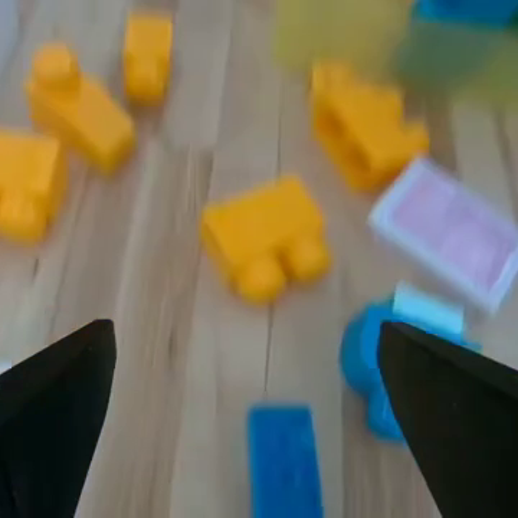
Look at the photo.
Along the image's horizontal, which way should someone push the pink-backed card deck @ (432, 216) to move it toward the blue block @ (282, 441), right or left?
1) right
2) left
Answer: 2
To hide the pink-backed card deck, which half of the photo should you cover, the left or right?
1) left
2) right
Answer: 2
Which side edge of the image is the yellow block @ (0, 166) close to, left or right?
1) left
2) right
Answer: 1
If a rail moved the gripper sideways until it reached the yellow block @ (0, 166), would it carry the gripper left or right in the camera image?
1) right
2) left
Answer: 2
